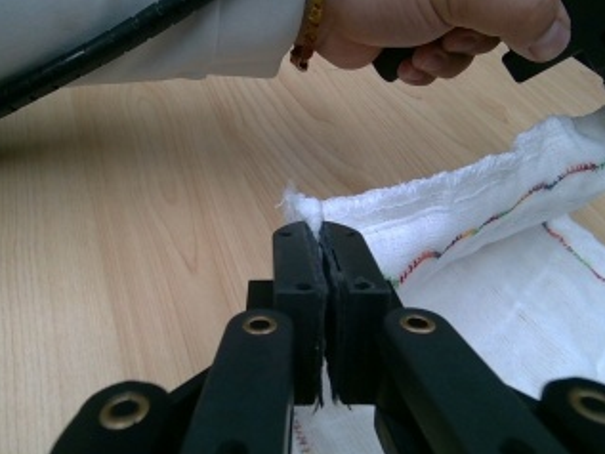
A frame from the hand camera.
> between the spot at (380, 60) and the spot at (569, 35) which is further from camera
The spot at (380, 60) is the farther one.
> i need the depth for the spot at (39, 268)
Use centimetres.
19.7 cm from the camera.
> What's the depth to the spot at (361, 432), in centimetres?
Maybe 17.8 cm.
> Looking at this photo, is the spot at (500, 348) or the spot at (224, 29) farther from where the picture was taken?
The spot at (500, 348) is the farther one.
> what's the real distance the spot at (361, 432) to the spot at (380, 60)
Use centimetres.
Looks like 18.4 cm.
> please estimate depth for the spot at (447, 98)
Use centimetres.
Around 37.3 cm.
